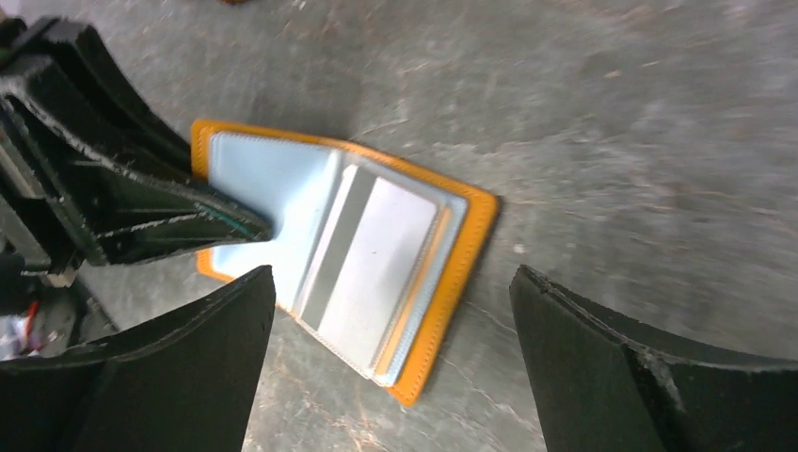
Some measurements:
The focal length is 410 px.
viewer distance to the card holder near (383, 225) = 0.192 m
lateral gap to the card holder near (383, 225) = 0.005 m to the left
